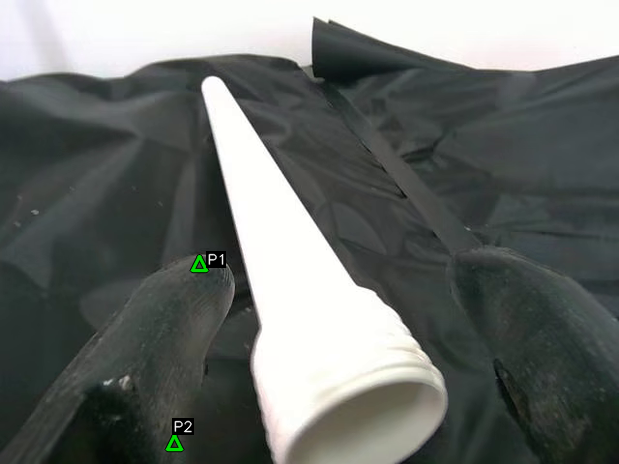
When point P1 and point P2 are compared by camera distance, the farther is point P1.
